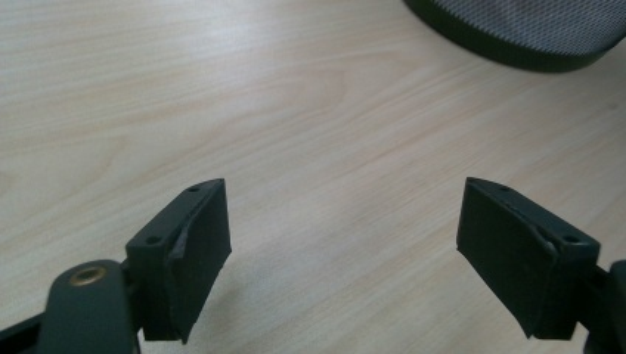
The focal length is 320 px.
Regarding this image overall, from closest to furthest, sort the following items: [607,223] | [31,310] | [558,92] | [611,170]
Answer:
[31,310] → [607,223] → [611,170] → [558,92]

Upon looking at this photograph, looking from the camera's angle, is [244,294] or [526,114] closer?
[244,294]

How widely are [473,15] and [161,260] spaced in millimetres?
244

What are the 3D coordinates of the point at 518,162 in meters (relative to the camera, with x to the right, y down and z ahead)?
(0.117, -0.008, 0.182)

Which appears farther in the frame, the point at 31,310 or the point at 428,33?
the point at 428,33

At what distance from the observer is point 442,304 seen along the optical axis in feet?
0.43

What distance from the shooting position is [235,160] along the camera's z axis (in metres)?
0.15

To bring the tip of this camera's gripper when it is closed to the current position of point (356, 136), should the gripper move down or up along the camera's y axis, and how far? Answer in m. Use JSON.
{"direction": "up", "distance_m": 0.029}

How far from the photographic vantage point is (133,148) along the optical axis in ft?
0.48

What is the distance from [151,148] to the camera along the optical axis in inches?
5.85

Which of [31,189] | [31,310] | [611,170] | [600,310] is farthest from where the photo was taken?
[611,170]

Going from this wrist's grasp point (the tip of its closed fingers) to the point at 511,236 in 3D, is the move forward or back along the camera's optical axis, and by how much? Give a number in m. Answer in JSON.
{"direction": "back", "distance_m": 0.036}

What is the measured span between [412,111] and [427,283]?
10.1cm

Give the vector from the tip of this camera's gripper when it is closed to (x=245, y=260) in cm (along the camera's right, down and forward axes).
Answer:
(-3.7, 2.6, 1.5)

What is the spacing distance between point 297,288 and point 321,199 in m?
0.04

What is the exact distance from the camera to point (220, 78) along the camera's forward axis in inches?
7.02

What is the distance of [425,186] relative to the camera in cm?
16.2

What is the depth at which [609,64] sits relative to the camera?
0.26 meters

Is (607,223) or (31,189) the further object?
(607,223)

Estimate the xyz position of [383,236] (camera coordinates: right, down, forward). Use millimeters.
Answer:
(31, 27, 143)

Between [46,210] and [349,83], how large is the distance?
0.16 metres

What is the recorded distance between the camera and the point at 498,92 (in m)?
0.21

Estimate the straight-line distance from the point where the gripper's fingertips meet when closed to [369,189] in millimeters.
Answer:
46

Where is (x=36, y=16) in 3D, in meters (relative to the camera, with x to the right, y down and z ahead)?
(-0.157, -0.091, 0.181)

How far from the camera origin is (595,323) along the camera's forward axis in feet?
0.20

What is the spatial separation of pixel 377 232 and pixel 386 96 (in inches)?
3.50

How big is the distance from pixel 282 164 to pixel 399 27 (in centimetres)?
15.5
